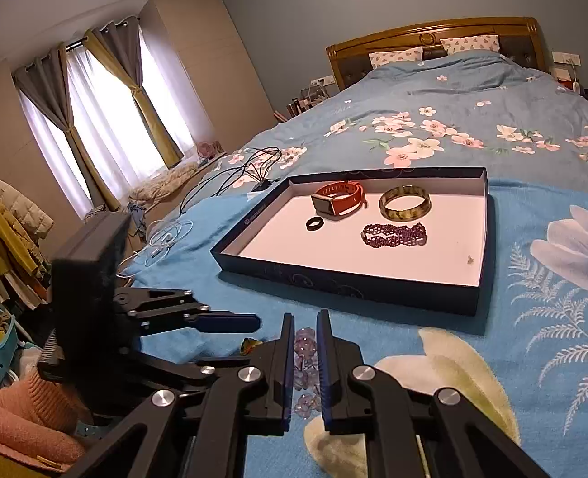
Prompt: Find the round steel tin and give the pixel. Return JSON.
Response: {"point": null}

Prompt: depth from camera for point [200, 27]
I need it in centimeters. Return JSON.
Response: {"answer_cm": 208.4}

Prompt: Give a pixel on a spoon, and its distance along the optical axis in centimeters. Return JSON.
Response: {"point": null, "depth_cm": null}

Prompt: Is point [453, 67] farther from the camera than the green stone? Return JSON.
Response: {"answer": null}

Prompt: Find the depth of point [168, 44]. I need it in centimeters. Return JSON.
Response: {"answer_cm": 196.0}

